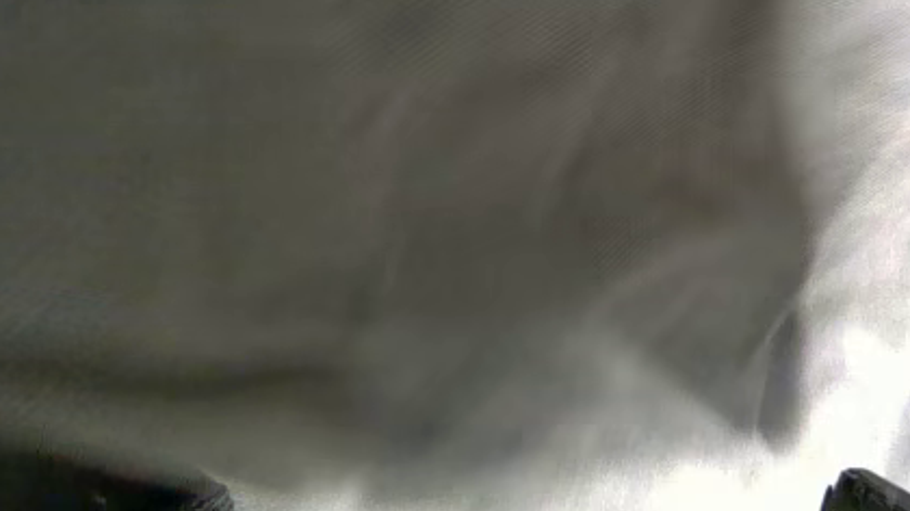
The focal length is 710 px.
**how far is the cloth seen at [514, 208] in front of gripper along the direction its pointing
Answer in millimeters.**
19 mm

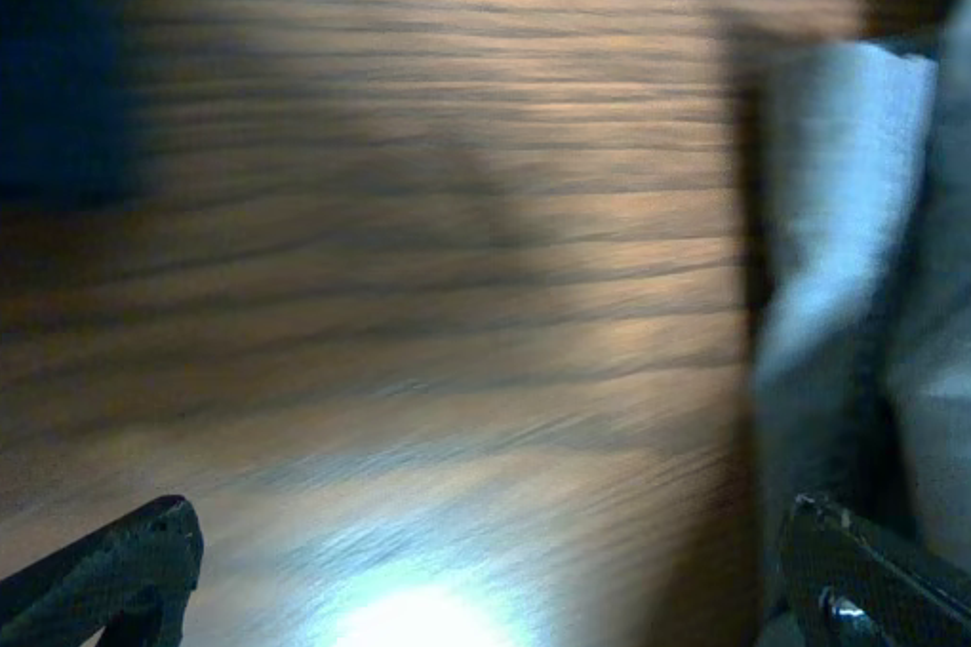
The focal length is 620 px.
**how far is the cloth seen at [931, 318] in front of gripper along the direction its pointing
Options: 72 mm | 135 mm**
72 mm

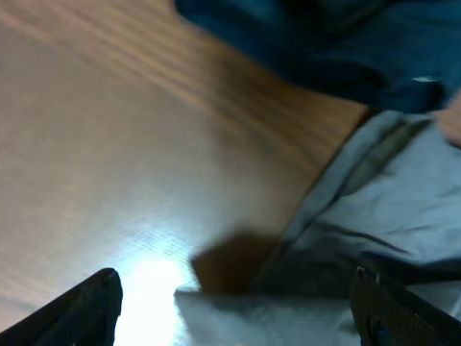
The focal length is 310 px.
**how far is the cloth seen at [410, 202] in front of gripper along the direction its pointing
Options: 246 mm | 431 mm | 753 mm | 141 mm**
141 mm

